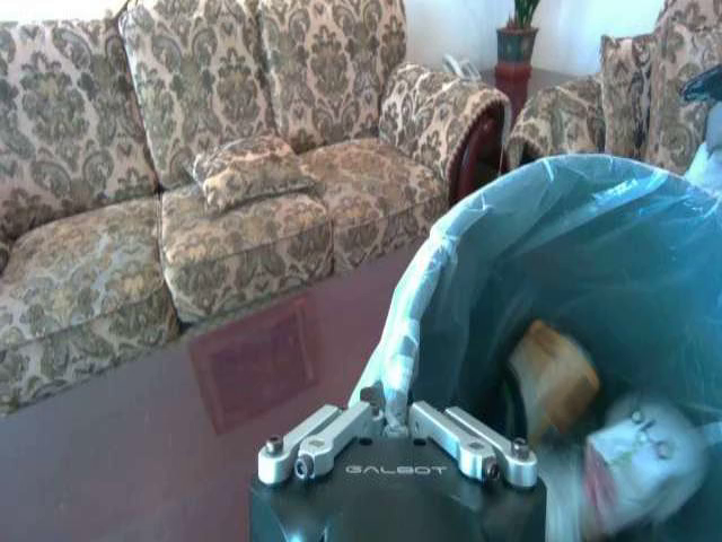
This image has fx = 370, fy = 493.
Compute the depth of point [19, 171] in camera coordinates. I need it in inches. About 52.5 inches from the camera.
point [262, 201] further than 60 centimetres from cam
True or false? True.
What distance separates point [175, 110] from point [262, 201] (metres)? Just about 0.545 metres.
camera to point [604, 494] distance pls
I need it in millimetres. It's roughly 256 millimetres from the lens.
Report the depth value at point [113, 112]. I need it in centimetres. The depth is 143.7 centimetres.
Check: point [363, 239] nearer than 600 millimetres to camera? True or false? False.
